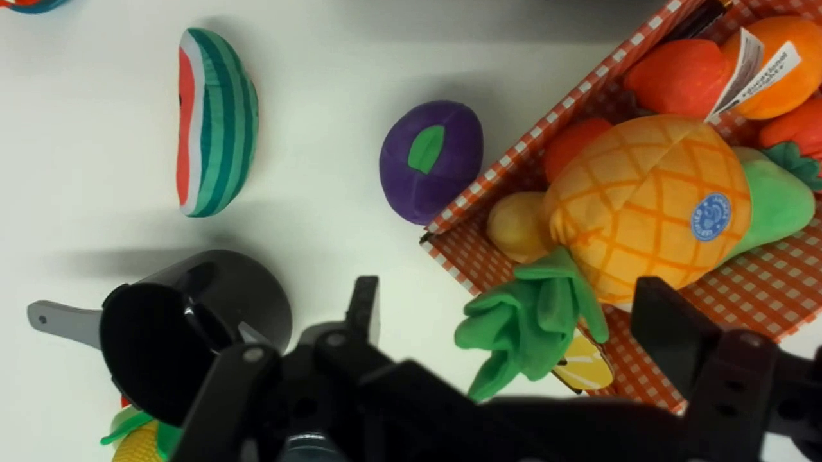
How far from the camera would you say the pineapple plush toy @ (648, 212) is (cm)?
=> 21.0 cm.
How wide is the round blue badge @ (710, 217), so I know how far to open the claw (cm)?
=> 2.3 cm.
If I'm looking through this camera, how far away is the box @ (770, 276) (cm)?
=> 27.2 cm.
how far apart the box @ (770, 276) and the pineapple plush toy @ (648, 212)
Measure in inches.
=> 4.9 in.
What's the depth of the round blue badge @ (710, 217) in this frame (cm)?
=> 21.1 cm.
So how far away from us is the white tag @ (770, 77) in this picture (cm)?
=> 21.2 cm.
